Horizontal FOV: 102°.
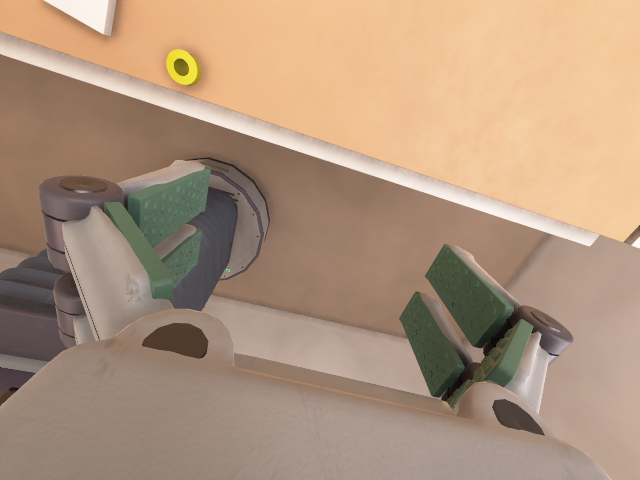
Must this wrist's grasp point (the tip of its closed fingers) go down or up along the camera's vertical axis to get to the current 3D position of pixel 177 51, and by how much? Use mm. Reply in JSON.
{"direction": "up", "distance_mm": 303}

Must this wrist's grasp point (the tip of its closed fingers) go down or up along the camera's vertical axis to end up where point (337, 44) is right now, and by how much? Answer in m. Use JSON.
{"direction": "up", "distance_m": 0.325}

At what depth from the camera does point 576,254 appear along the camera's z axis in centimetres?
138.1

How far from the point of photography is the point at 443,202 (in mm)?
1447

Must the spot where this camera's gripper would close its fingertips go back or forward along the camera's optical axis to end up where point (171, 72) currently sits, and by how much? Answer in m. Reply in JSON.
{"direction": "forward", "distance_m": 0.289}

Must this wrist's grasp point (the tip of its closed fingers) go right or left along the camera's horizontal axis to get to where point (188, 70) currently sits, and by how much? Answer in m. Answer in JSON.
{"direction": "left", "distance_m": 0.217}

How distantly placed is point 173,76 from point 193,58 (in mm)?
44

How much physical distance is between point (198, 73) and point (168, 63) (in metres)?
0.04

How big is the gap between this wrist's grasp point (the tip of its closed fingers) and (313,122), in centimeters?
41.0

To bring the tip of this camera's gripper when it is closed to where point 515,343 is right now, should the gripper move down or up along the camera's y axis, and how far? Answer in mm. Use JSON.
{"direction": "down", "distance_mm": 20}

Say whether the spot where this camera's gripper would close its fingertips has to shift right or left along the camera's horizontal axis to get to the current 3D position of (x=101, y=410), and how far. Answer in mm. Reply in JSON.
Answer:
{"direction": "left", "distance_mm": 21}

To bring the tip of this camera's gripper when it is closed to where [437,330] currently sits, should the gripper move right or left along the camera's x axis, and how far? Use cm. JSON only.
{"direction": "right", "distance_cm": 5.3}

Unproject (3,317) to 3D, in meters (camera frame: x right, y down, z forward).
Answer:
(-0.513, 0.126, 0.419)

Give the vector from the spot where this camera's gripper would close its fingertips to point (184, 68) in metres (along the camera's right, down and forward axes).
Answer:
(-0.223, -0.290, 0.299)

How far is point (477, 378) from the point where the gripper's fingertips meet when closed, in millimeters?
81

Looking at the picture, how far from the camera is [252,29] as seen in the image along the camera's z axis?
1.347 feet

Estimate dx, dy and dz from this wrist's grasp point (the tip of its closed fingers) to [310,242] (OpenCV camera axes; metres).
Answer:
(-0.056, 0.008, 1.413)

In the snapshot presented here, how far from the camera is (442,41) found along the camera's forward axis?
1.388 ft

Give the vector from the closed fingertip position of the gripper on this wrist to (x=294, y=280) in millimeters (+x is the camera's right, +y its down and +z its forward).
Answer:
(-163, 254, 1535)

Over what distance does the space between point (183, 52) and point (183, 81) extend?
0.04 m
